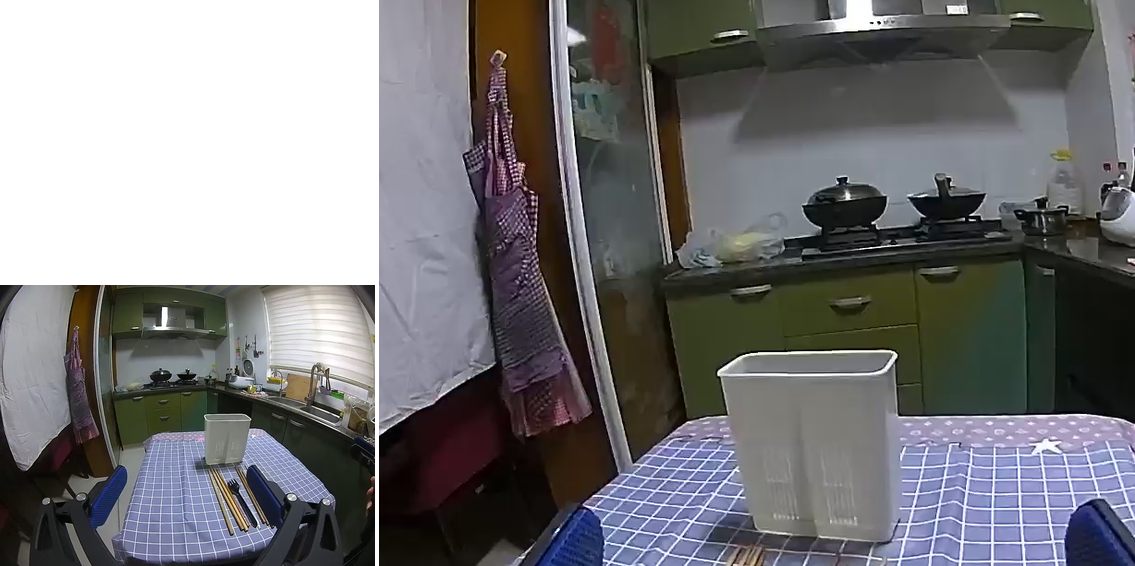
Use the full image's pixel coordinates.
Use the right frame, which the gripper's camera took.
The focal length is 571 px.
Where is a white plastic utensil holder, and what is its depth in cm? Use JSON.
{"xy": [815, 440], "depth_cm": 45.6}
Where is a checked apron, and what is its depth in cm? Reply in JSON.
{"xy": [522, 290], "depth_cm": 130.0}
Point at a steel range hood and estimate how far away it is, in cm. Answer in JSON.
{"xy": [879, 14], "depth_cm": 189.4}
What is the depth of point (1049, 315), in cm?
171.6
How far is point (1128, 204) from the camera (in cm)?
147.7
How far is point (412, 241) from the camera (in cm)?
103.5
